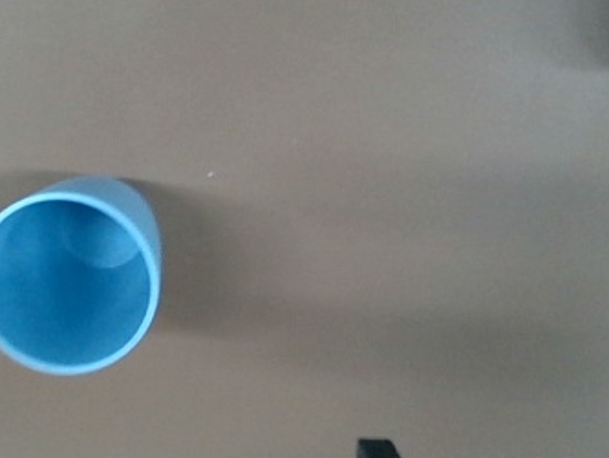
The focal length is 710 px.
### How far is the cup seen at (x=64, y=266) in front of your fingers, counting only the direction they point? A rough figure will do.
The gripper's remaining advance to be level with the cup seen at (x=64, y=266) is 0.22 m.

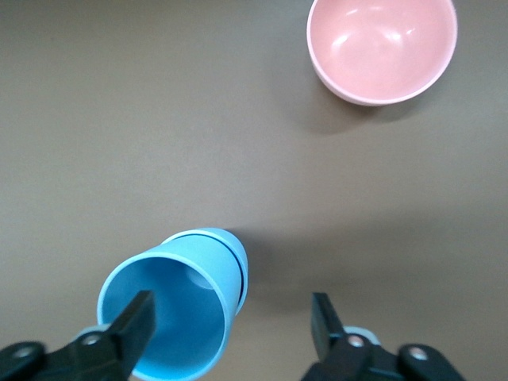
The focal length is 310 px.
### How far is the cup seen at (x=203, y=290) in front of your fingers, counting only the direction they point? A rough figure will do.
The gripper's remaining advance to be level with the cup seen at (x=203, y=290) is 0.11 m.

